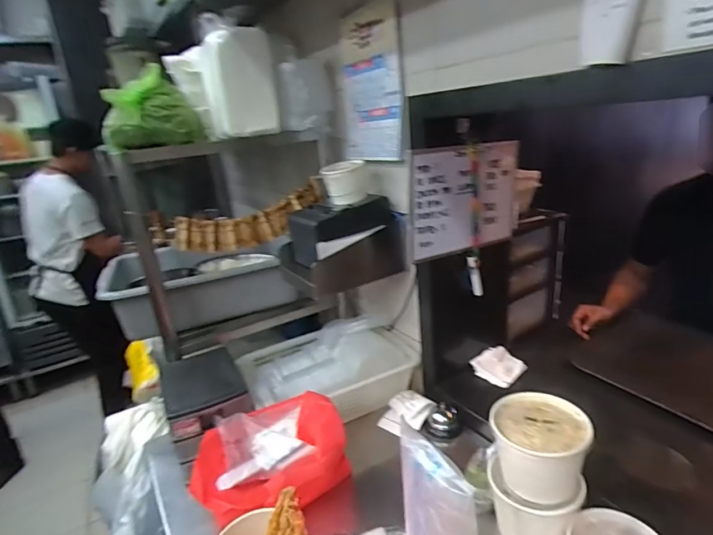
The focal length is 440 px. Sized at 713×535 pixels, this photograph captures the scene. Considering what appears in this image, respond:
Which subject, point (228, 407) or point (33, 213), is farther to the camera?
point (33, 213)

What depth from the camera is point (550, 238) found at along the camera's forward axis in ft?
3.885

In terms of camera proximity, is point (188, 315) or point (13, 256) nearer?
point (188, 315)

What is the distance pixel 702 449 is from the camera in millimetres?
771

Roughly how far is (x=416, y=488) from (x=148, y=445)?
2.396ft

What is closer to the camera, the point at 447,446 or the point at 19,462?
the point at 447,446

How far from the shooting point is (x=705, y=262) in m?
1.135

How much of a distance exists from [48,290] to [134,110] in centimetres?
161.6

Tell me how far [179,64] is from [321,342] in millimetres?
789

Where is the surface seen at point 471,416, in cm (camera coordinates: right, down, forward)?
(26.0, 33.6, 99.0)

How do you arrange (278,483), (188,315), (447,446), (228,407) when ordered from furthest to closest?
1. (188,315)
2. (447,446)
3. (228,407)
4. (278,483)

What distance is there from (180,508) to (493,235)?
0.840 metres

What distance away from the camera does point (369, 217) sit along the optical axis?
98.5 cm

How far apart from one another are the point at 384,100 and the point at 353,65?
131 millimetres

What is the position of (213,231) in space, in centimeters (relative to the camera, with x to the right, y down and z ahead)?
(-32.7, -8.4, 100.8)

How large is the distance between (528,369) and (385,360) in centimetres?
34.9

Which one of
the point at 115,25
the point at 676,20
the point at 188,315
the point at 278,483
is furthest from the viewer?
the point at 115,25

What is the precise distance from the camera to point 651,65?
1.689 feet

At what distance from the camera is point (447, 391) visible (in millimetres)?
1037

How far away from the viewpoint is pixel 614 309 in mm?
1185

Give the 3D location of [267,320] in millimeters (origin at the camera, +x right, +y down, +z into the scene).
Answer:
(-240, 143, 1180)

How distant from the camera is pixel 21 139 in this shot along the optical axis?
2259 millimetres

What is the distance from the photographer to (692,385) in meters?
0.923
